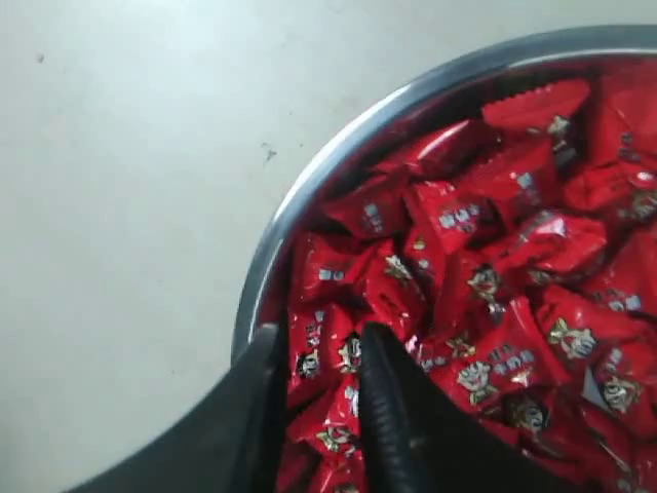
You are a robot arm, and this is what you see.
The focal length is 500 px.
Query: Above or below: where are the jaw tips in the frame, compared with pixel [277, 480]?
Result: Above.
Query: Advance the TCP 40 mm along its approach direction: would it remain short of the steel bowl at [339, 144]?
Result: Yes.
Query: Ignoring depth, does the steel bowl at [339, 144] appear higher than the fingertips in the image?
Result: Yes.
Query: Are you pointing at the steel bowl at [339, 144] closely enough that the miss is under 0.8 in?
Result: No.
